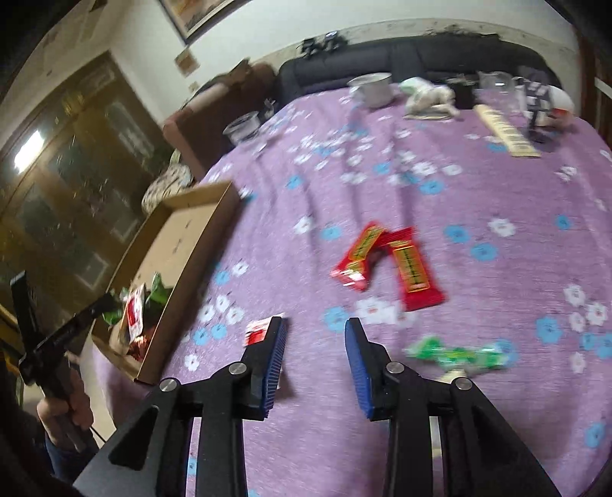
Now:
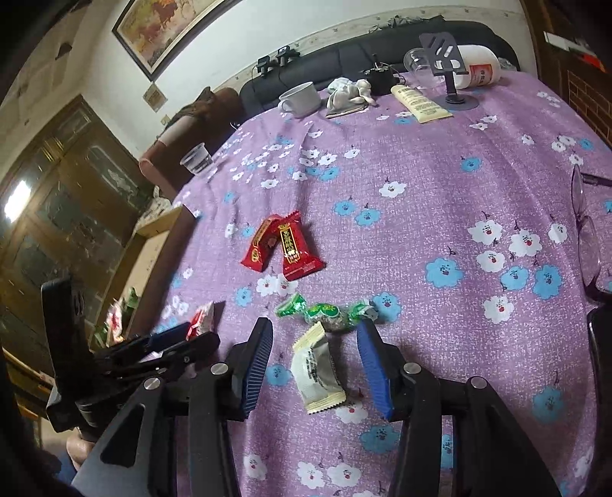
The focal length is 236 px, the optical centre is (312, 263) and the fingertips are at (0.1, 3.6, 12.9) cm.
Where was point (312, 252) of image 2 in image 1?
[430, 281]
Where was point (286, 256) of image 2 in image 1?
[409, 283]
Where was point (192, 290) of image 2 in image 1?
[249, 294]
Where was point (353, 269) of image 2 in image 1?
[475, 309]
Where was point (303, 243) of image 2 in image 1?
[423, 269]
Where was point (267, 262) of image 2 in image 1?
[370, 282]
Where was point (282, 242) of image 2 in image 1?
[399, 263]
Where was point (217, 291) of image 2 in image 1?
[291, 303]
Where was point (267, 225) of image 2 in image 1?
[374, 237]
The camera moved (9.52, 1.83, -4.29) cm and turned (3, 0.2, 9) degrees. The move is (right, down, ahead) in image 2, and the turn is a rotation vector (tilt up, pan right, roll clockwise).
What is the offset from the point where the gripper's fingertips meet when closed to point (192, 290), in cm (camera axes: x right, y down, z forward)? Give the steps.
Same point in image 1: (249, 294)
Lens distortion: too large to triangulate
Depth by eye ≈ 27.2 cm
Right of the camera ≈ -15.4 cm
Down from the camera ≈ 3.5 cm
From the fingertips = (right, down, depth) - fingertips = (-15.4, 3.5, 27.2) - (0.1, 3.6, 12.9) = (-15.5, -0.1, 14.3) cm
Would the fingertips close on that exact spot? no
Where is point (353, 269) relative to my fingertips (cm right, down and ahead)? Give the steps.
Same point in image 1: (475, 309)
Lens distortion: too large to triangulate
Depth by eye ≈ 18.5 cm
Right of the camera = (x - centre x) × depth / focal length = (353 - 312) × 18.5 / 236 = 3.2 cm
Down from the camera = (y - centre y) × depth / focal length = (269 - 263) × 18.5 / 236 = 0.5 cm
From the fingertips = (right, down, depth) - fingertips = (3.2, 0.5, 18.5) - (0.1, 3.6, 12.9) = (3.1, -3.1, 5.6) cm
Would the fingertips close on that exact spot? no
